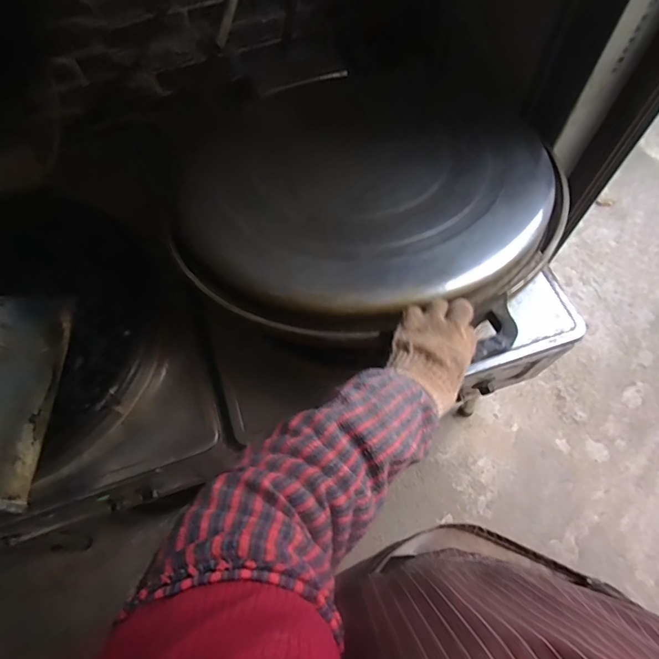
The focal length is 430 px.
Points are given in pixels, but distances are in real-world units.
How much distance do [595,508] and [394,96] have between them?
1251mm

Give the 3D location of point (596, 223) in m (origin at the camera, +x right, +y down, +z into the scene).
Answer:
(1.041, -0.414, 1.687)

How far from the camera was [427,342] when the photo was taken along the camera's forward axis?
0.459 meters

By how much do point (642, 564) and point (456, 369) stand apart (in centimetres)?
121.9

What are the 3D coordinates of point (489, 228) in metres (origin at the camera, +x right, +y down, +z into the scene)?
(0.213, -0.134, 0.577)

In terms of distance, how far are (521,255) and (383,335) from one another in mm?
219

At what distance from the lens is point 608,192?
1714mm

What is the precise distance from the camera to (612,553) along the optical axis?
1210mm

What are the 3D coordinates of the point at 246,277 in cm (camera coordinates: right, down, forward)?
(-10.9, -6.8, 57.0)

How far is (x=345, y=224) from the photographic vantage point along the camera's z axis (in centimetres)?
59.3

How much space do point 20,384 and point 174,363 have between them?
0.726ft

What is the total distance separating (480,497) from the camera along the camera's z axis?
4.154 ft

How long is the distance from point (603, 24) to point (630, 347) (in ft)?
3.951

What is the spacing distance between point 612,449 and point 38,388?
58.69 inches

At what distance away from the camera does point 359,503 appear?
0.325 meters

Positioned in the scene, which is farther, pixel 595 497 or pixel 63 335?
pixel 595 497

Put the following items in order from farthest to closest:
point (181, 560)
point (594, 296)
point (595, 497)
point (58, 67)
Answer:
point (594, 296)
point (595, 497)
point (58, 67)
point (181, 560)

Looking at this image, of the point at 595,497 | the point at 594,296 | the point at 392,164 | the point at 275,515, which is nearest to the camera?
the point at 275,515

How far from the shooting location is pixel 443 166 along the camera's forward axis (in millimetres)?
648

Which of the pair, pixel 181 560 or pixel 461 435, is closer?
pixel 181 560

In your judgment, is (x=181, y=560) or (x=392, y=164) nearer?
(x=181, y=560)

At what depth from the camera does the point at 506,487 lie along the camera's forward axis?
1.279m

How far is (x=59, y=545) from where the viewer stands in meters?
1.212
